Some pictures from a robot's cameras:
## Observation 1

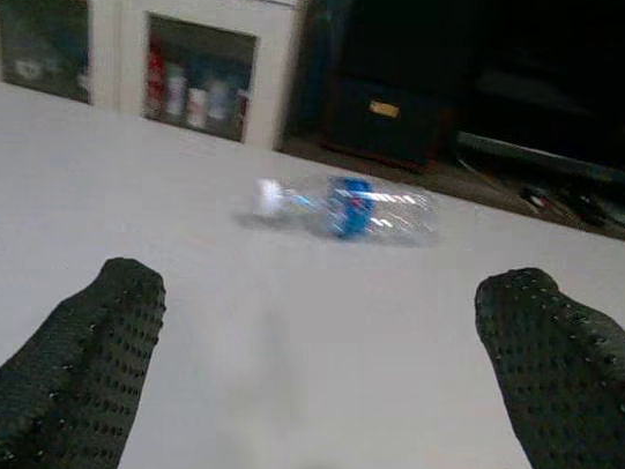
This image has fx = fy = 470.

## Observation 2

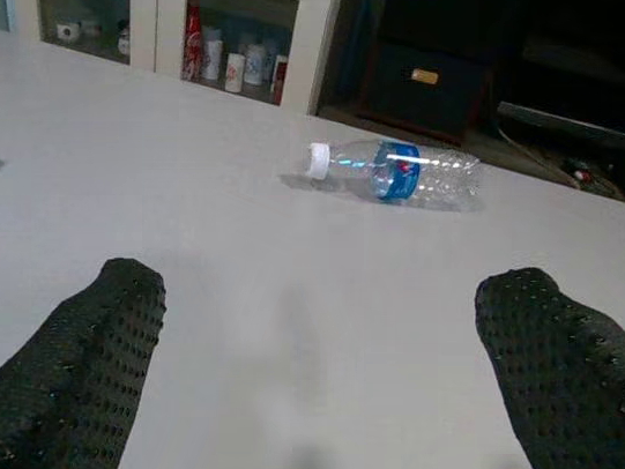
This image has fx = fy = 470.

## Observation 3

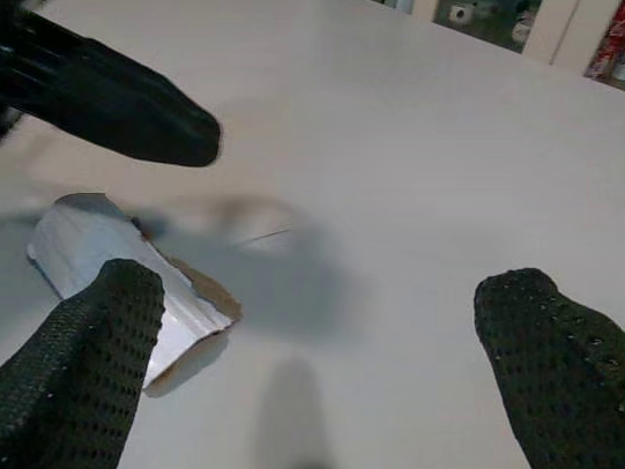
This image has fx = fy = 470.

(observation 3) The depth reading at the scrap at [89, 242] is 20 centimetres.
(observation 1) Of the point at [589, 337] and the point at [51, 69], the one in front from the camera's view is the point at [589, 337].
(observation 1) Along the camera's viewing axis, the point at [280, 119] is 99 centimetres out.
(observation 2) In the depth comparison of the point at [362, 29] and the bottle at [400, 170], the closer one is the bottle at [400, 170].
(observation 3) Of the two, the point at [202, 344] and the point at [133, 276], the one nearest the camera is the point at [133, 276].
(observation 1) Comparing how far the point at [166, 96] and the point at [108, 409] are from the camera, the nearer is the point at [108, 409].
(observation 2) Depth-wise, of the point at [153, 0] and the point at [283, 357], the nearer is the point at [283, 357].
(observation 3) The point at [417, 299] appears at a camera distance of 20 centimetres.
